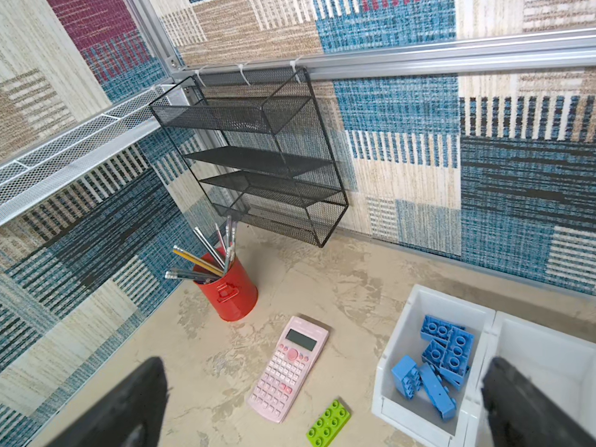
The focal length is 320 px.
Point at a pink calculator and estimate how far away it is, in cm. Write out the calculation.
Pixel: (300, 342)
Edge pixels: (269, 360), (304, 378)
Size in pixels = sqrt((304 - 269)^2 + (378 - 360)^2) = 39 px
Physical size ≈ 7.0 cm
Distance from the camera = focal length * physical size / size in pixels = 320 * 7.0 / 39 = 57.4 cm
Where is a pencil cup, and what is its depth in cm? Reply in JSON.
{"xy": [231, 292], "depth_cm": 63.1}
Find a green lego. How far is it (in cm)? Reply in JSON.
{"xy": [336, 416], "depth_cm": 47.7}
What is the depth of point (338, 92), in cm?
57.7
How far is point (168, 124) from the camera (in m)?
0.646
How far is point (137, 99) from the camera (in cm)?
69.7
